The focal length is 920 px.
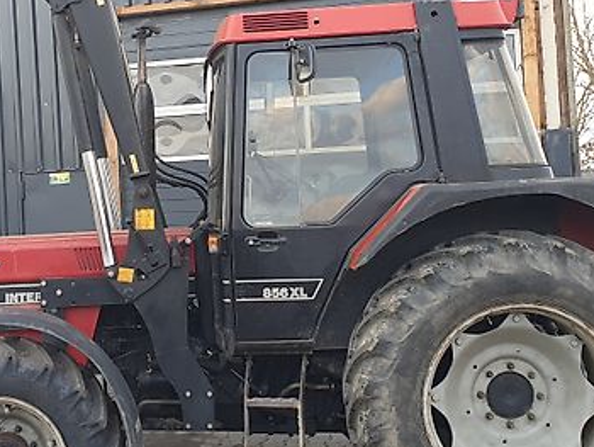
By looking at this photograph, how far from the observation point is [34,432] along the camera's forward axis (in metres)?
3.80

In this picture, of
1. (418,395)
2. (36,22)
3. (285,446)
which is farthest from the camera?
(36,22)

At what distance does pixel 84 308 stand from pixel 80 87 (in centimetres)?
103

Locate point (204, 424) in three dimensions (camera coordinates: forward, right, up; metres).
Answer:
(4.21, -0.42, -0.90)

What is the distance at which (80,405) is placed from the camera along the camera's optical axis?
370cm

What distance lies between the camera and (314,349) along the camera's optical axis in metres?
4.14

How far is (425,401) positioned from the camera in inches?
151

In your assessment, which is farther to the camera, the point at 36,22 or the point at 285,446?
the point at 36,22

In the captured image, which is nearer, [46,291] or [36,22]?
[46,291]

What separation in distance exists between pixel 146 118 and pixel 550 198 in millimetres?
1773

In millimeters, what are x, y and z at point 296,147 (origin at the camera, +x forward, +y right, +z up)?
(4094, -9, 336)

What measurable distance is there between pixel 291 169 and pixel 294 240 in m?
0.31

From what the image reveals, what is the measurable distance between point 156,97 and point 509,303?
16.0 ft

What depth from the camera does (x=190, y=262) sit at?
4307 mm

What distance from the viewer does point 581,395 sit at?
159 inches

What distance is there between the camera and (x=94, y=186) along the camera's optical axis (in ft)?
13.2

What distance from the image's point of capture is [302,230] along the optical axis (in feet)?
13.3

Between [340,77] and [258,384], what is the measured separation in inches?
57.4

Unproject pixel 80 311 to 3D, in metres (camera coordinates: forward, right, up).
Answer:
(4.23, -1.00, -0.41)

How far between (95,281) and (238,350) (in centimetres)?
72

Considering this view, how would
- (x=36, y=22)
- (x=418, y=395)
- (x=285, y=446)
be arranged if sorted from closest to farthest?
1. (x=418, y=395)
2. (x=285, y=446)
3. (x=36, y=22)

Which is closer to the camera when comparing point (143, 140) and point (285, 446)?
point (143, 140)

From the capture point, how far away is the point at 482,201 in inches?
158
